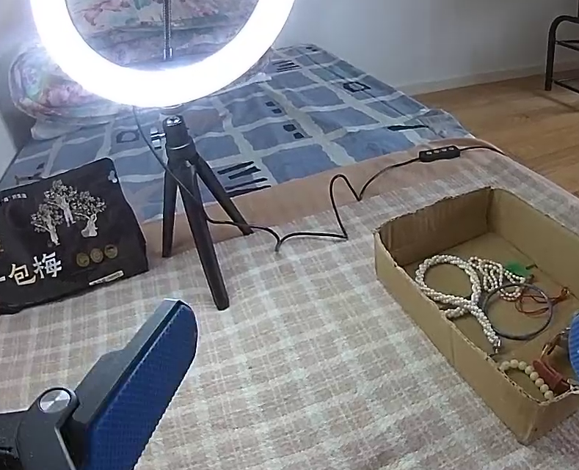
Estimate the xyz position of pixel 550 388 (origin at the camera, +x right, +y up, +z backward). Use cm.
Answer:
(20.6, -13.4, -31.2)

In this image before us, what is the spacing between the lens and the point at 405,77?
1.82 m

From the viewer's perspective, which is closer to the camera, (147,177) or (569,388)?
(569,388)

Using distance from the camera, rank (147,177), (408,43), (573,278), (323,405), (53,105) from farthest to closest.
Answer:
(408,43)
(53,105)
(147,177)
(573,278)
(323,405)

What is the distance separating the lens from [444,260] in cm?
47.3

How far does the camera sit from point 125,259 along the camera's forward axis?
0.53m

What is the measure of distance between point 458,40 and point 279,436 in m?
1.91

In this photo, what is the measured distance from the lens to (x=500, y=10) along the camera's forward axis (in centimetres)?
172.5

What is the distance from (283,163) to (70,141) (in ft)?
2.02

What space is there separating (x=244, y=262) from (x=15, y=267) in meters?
0.29

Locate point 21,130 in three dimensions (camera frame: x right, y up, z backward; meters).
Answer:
(-0.749, 0.252, -1.061)

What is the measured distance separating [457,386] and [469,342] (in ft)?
0.20

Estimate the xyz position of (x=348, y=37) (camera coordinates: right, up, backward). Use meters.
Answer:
(0.214, 0.778, -1.654)

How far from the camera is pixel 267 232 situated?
586 mm

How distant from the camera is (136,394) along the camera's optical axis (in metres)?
0.09

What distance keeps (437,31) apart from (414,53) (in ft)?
0.48

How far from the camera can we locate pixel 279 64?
138.3 cm

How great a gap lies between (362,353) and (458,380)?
0.09 meters

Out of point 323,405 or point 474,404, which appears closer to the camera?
point 474,404

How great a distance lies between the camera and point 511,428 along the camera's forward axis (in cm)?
30.5

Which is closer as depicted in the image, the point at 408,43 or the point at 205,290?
the point at 205,290

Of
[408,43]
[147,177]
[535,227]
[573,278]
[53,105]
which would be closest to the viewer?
[573,278]

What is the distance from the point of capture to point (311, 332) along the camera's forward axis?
17.19 inches
